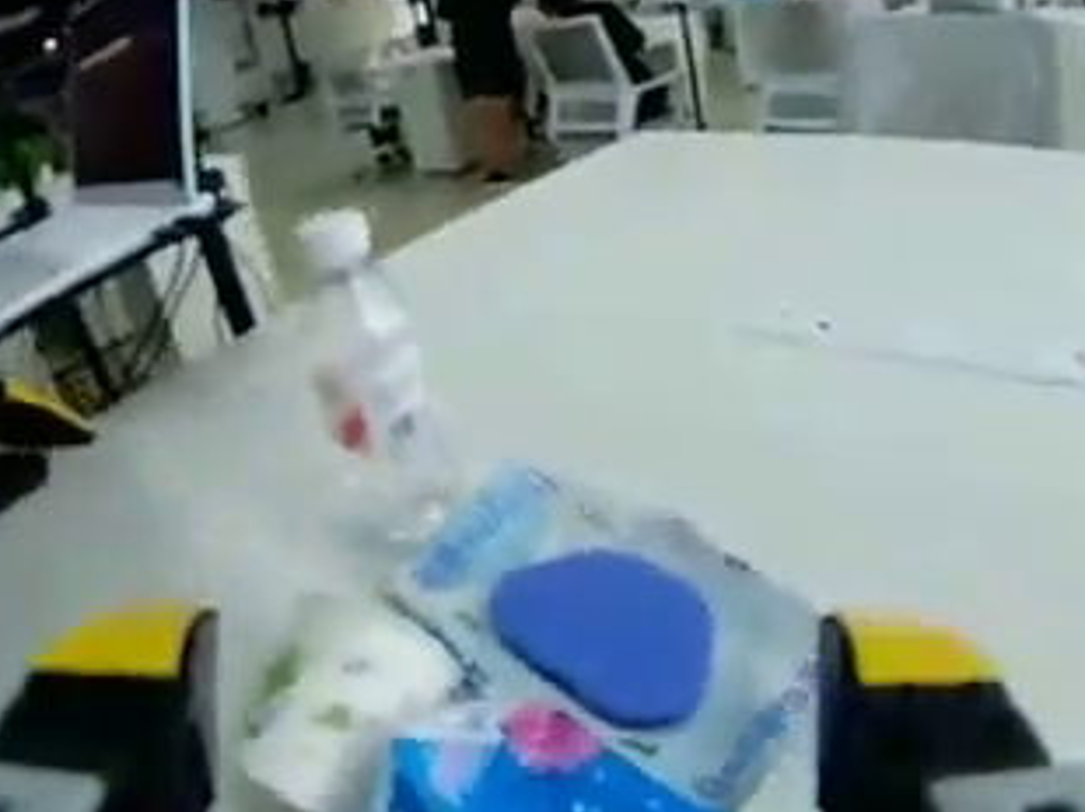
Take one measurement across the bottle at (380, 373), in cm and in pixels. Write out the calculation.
Physical size ≈ 5.6 cm
Endpoints: (316, 395), (422, 360)
Apparent size = √((422 - 316)² + (395 - 360)²) = 112 px
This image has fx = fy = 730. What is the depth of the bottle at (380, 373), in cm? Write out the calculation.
Depth = focal length · physical size / apparent size = 730 · 5.6 / 112 = 36.5 cm
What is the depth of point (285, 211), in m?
4.52
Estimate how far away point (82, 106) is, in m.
0.75
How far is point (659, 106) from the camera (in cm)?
304.4
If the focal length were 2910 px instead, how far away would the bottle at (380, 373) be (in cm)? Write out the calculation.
Depth = focal length · physical size / apparent size = 2910 · 5.6 / 112 = 145.5 cm
